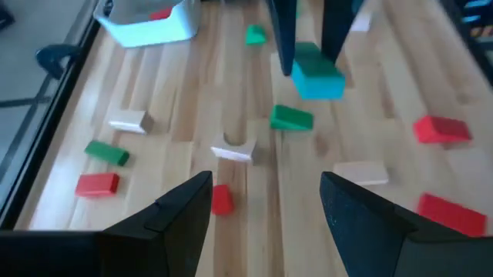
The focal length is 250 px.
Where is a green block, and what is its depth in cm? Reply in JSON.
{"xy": [115, 155], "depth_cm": 39.8}
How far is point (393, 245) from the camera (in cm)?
6.4
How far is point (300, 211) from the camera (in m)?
0.322
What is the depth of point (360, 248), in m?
0.078
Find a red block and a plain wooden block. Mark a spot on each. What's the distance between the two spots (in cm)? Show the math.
Red block: pixel (435, 129), depth ≈ 32.0 cm
Plain wooden block: pixel (134, 121), depth ≈ 40.5 cm
Difference in the image plane ≈ 42.8 cm
Depth difference = 40.5 - 32.0 = 8.5 cm
Total distance = √(difference in the image plane² + depth difference²) = √(42.8² + 8.5²) = 43.6 cm
